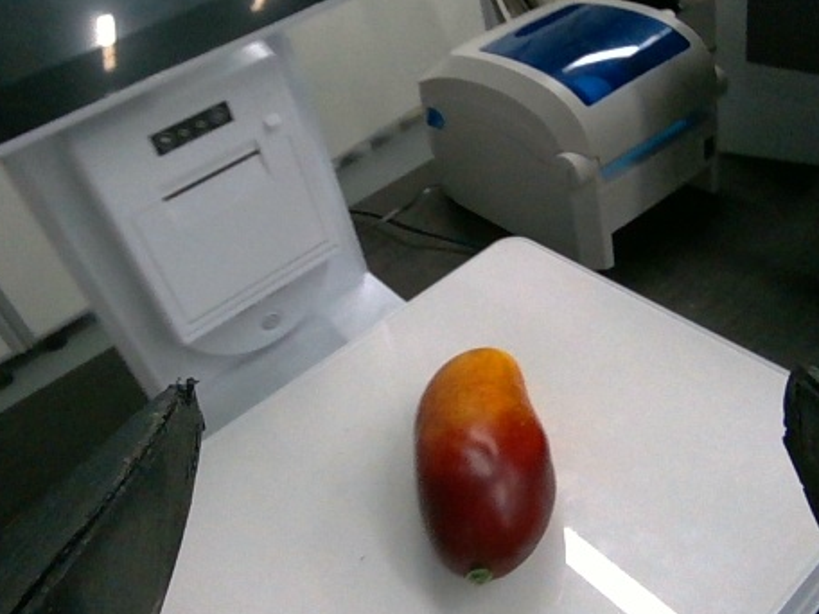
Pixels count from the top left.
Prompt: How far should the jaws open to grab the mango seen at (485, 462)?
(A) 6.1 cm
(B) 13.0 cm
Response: (A) 6.1 cm

